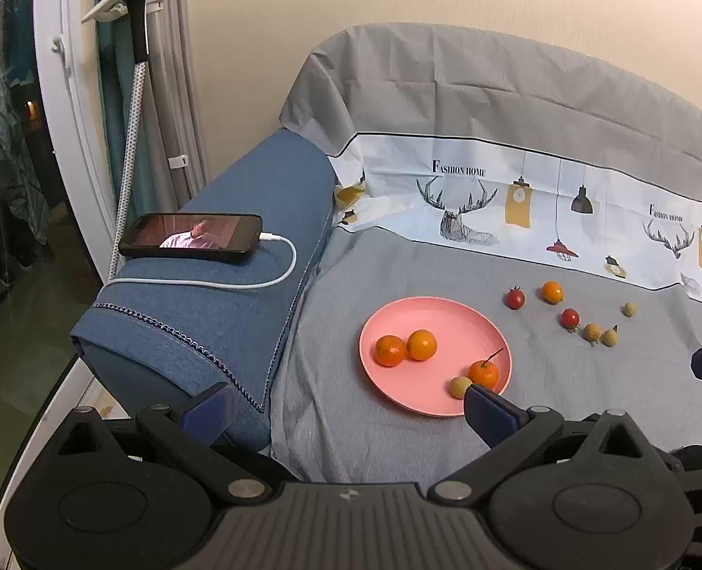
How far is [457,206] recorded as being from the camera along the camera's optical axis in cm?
75.2

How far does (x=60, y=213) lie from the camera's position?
828 millimetres

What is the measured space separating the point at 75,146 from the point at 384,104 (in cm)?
87.0

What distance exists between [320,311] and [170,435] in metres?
0.411

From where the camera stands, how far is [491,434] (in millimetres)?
107

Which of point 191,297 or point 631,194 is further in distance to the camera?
point 631,194

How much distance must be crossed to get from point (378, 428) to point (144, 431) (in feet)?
1.067

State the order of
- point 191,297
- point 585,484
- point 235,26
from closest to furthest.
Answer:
point 585,484 → point 191,297 → point 235,26

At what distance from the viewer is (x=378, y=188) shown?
2.573ft

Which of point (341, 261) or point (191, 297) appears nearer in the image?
point (191, 297)

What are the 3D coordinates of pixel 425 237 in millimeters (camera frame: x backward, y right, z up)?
(-685, 148, 95)

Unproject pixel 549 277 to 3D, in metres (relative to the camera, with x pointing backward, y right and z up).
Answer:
(-0.594, 0.377, 0.017)

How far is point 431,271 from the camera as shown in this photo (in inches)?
23.66

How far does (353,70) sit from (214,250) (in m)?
0.565

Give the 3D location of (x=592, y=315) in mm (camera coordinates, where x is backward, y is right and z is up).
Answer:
(-513, 425, -48)

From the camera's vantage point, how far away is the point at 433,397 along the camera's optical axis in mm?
395

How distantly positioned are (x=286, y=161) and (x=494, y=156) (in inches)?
17.96

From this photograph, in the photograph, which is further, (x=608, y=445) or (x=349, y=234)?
(x=349, y=234)

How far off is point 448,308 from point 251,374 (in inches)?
11.83

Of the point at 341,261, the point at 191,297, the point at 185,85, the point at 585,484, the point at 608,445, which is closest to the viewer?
the point at 585,484

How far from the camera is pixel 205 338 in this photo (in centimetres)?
28.4

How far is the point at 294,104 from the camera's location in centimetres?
73.1

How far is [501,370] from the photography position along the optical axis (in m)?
0.410
